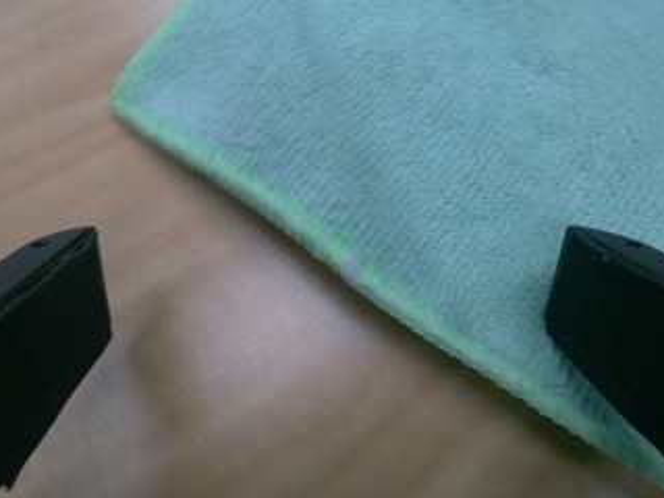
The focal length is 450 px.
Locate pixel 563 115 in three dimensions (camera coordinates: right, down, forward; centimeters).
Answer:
(5.3, -3.1, 10.6)

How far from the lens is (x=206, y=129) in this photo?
104 mm

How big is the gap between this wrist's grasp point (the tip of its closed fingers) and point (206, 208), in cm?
2.9

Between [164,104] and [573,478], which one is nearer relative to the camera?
[573,478]

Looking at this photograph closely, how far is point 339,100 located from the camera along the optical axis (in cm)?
10.4

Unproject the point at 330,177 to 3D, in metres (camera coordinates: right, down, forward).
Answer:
(0.000, -0.015, 0.098)

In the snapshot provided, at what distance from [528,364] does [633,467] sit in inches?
0.87

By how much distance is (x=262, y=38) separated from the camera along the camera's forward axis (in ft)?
0.368

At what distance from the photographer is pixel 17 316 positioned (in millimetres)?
60

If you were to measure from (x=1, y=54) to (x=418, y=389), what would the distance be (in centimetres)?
15.5

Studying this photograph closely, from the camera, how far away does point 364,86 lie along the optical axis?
0.106 meters

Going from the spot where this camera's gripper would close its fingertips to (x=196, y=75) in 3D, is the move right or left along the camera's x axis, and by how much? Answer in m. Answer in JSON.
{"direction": "left", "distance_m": 0.031}

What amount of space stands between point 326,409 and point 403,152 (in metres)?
0.058

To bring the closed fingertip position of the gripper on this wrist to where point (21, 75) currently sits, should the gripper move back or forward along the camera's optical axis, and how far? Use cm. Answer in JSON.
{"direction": "forward", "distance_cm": 2.1}

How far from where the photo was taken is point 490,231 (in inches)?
3.77

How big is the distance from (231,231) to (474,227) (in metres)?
0.056

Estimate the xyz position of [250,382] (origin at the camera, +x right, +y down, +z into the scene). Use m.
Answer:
(-0.018, 0.029, 0.097)

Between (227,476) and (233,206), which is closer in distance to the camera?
(227,476)

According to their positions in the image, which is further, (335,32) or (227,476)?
(335,32)

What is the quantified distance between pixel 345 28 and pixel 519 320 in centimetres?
8.1

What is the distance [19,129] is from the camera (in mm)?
122

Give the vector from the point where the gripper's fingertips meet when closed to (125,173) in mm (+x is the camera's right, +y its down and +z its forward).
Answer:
(-52, -16, 8)

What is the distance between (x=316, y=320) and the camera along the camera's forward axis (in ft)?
0.333

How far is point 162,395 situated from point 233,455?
20mm

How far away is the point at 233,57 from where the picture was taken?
0.362 feet
